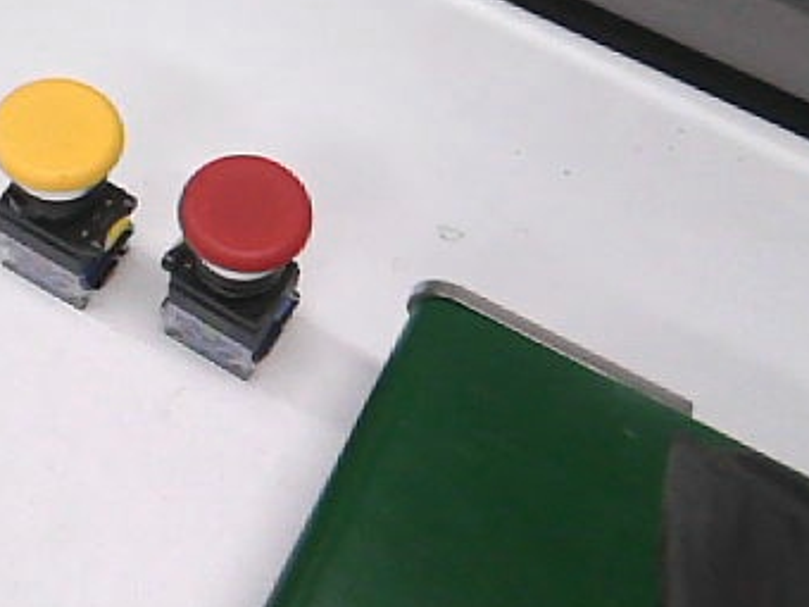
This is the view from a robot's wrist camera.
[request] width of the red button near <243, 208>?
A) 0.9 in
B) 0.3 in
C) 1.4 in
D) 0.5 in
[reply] C) 1.4 in
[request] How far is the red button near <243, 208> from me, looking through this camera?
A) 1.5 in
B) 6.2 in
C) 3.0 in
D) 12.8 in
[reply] D) 12.8 in
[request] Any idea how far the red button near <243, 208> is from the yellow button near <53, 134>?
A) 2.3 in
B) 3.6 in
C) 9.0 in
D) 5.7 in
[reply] A) 2.3 in
